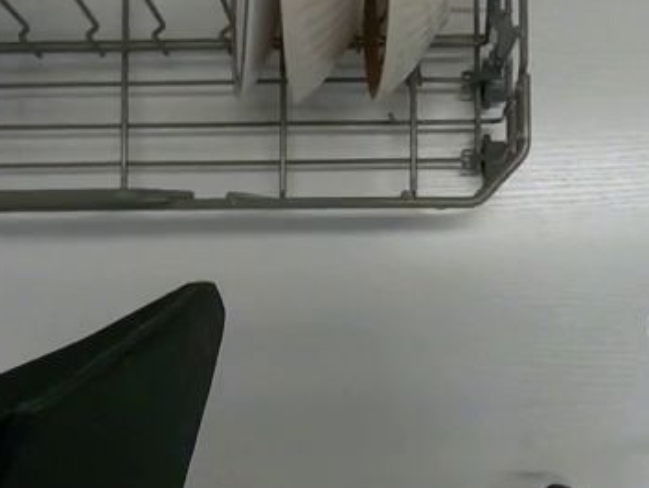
Question: the spot at (203, 387) or the spot at (561, 411) nearer to camera
Answer in a sentence.
Answer: In the comparison between the spot at (203, 387) and the spot at (561, 411), the closer to the camera is the spot at (203, 387).

Question: Need depth of the spot at (405, 151) from the camera. Answer in a sentence.
Answer: From the viewpoint of this photo, the spot at (405, 151) is 50.8 cm away.

Question: In this picture, how far from the camera is the spot at (361, 129)? Answer in a sentence.
Answer: The spot at (361, 129) lies at roughly 51.1 cm from the camera.

Question: Give me the depth of the spot at (447, 56). Answer in a sentence.
Answer: The range from the camera to the spot at (447, 56) is 49.9 cm.

Question: I want to know how far the spot at (260, 155) is from the camera. Answer in a sentence.
Answer: The camera sees the spot at (260, 155) at a depth of 52.3 cm.

Question: Camera-to-spot at (263, 319) range? Answer in a sentence.
Answer: From the viewpoint of this photo, the spot at (263, 319) is 53.1 cm away.

